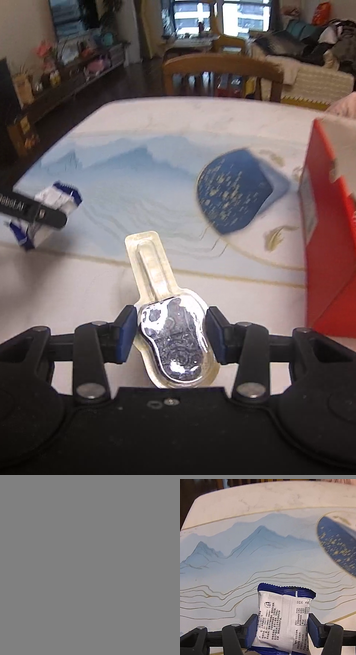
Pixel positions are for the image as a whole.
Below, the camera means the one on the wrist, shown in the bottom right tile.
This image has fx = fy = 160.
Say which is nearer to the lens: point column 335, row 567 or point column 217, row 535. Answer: point column 335, row 567
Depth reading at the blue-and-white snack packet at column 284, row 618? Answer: 139 mm
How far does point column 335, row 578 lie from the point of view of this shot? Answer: 260 mm
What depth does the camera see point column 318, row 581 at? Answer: 256 mm
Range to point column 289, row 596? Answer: 152 mm
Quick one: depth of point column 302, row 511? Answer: 381 mm
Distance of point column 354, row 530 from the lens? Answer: 344 mm
